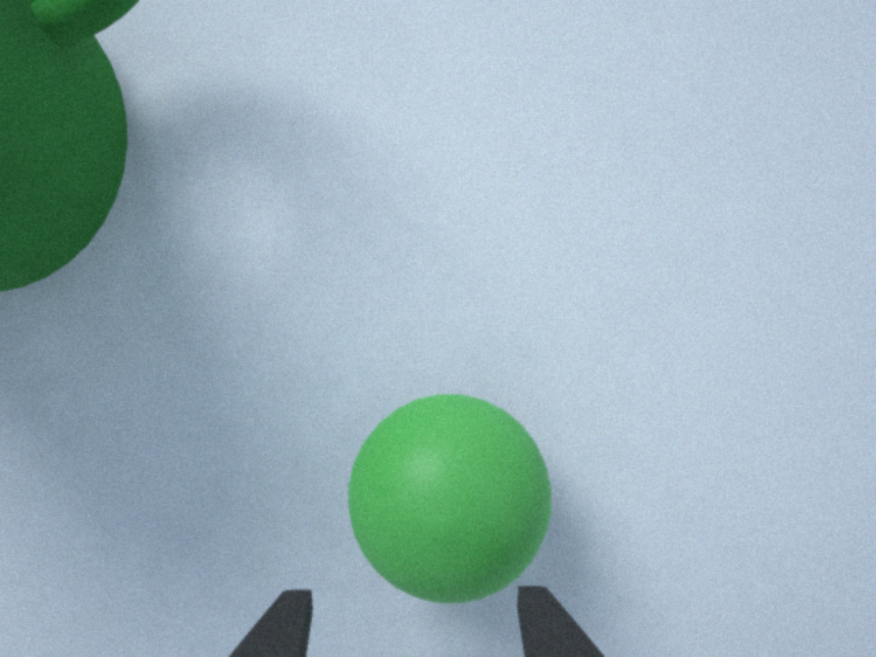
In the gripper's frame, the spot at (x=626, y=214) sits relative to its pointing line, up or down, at 2 inches up.
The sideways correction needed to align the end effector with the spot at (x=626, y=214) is 2 inches right.
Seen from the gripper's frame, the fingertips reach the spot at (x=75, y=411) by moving 3 inches left, 0 inches up and 2 inches forward.
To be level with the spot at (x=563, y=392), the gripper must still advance 2 inches.
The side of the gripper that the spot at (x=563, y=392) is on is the right.
